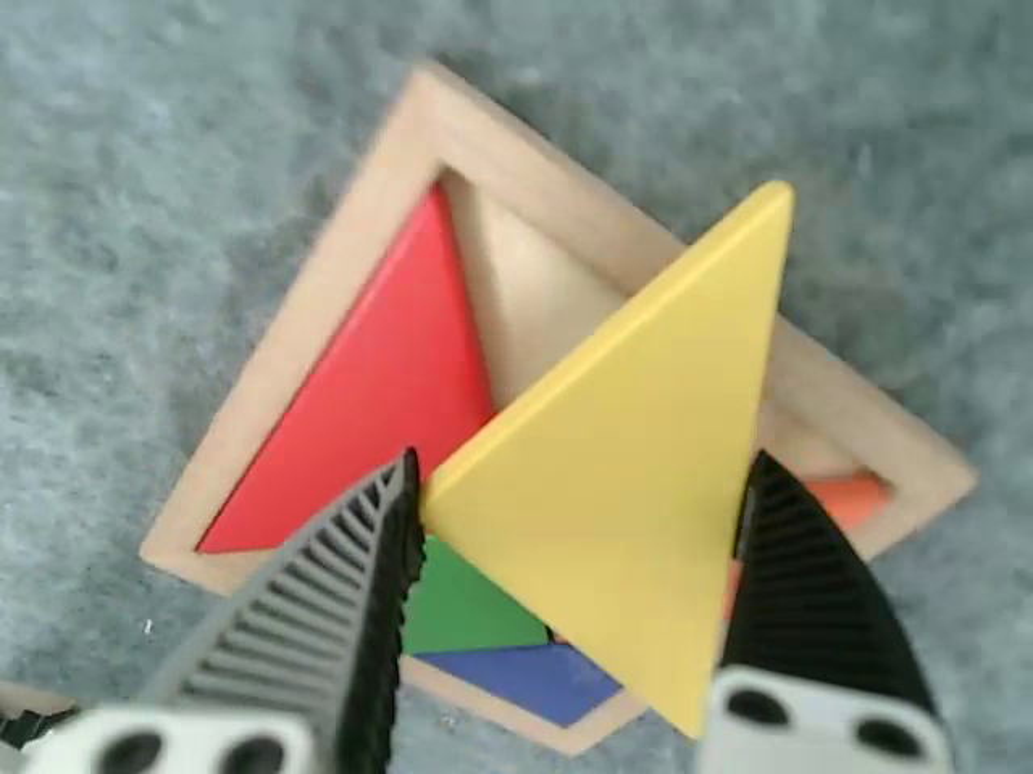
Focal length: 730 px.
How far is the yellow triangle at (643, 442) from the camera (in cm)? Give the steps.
Actual size ≈ 3.7 cm
Edges: (495, 417), (747, 460)
Apparent size = √((747 − 495)² + (460 − 417)²) = 256 px
Distance from the camera = focal length × actual size ÷ apparent size = 730 × 3.7 ÷ 256 = 10.6 cm
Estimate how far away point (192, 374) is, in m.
0.142
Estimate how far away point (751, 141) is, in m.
0.113
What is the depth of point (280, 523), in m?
0.150
